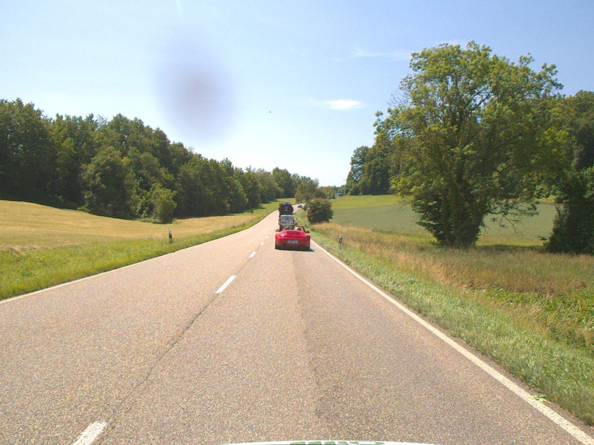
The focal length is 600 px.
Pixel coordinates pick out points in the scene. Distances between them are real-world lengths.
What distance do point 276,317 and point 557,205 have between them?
184ft

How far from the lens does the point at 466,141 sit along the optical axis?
2497 inches

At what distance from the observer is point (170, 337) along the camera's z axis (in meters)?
7.74

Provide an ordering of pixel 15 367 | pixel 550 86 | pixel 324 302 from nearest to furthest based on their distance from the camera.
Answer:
pixel 15 367, pixel 324 302, pixel 550 86

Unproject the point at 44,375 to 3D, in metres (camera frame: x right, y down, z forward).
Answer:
(-2.42, 1.39, 5.78)

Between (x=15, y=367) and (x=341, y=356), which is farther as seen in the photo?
(x=341, y=356)

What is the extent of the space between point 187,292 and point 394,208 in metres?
54.3

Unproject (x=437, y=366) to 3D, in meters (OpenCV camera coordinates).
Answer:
(1.53, 1.50, 6.51)

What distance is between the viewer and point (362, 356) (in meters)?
6.84

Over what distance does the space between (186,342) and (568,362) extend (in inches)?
172

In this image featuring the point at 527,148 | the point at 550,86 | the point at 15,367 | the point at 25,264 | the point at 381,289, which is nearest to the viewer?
the point at 15,367

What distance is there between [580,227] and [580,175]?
4.82 metres

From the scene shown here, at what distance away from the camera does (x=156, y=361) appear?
21.2ft

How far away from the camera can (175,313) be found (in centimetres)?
970

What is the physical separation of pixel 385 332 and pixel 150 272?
33.5 ft

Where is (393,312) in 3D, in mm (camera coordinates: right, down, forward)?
(1683, 1504, 10468)

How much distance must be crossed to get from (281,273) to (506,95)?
45.3 meters

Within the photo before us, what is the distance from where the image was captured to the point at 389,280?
14529 millimetres

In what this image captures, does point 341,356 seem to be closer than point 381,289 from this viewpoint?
Yes

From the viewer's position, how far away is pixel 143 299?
1122cm

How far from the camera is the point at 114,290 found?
12.6 meters

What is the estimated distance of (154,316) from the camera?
9.35 metres
